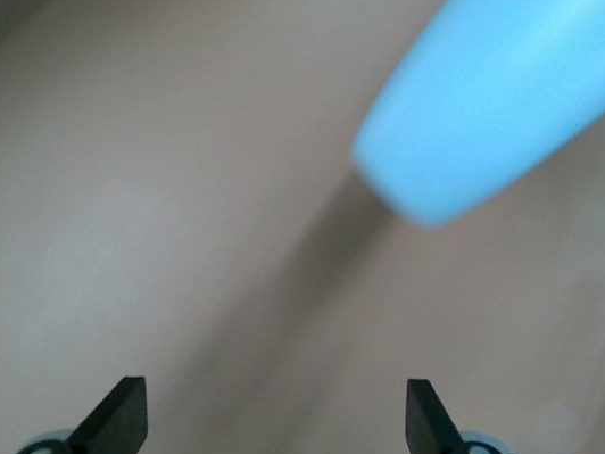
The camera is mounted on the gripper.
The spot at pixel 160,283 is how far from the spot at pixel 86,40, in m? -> distance from the spot at pixel 86,40 to the spot at pixel 160,283 is roughly 0.286 meters
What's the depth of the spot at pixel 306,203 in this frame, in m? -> From the lens, the spot at pixel 306,203 is about 0.546 meters away.
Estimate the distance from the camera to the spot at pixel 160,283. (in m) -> From the lens, the spot at pixel 160,283 is about 0.482 meters away.
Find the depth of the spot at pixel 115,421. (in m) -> The distance from the camera to the spot at pixel 115,421 is 0.128 meters.
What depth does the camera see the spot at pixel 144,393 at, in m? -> The camera sees the spot at pixel 144,393 at a depth of 0.156 meters.
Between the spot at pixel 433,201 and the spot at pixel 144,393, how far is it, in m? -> The spot at pixel 144,393 and the spot at pixel 433,201 are 0.223 meters apart.
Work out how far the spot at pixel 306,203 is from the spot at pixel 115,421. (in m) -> Taking depth into account, the spot at pixel 306,203 and the spot at pixel 115,421 are 0.431 meters apart.
